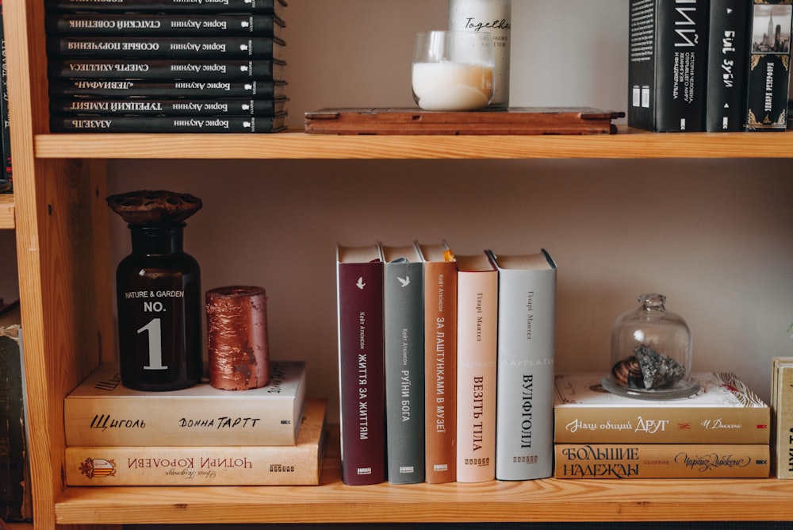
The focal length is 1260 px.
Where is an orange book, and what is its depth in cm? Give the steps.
Pixel: (440, 362)
Edge pixels: (440, 243), (440, 481)
Apparent size = 481 - 243 = 238 px
Actual size: about 21.4 cm
Depth = focal length * actual size / apparent size = 1260 * 21.4 / 238 = 113.3 cm
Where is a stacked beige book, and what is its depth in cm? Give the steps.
Pixel: (195, 432)
Edge pixels: (67, 435), (323, 430)
Apparent size = sqrt((323 - 67)^2 + (435 - 430)^2) = 256 px
Actual size: about 23.3 cm
Depth = focal length * actual size / apparent size = 1260 * 23.3 / 256 = 114.7 cm
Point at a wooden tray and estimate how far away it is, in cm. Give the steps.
Pixel: (462, 121)
Edge pixels: (305, 121), (624, 114)
Apparent size = sqrt((624 - 305)^2 + (121 - 114)^2) = 319 px
Actual size: about 27.2 cm
Depth = focal length * actual size / apparent size = 1260 * 27.2 / 319 = 107.4 cm
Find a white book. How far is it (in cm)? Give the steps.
Pixel: (525, 366)
Edge pixels: (523, 478), (526, 255)
Apparent size = sqrt((526 - 523)^2 + (478 - 255)^2) = 223 px
Actual size: about 20.1 cm
Depth = focal length * actual size / apparent size = 1260 * 20.1 / 223 = 113.6 cm
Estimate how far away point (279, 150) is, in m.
1.06
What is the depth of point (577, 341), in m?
1.32
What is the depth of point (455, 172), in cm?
128.2
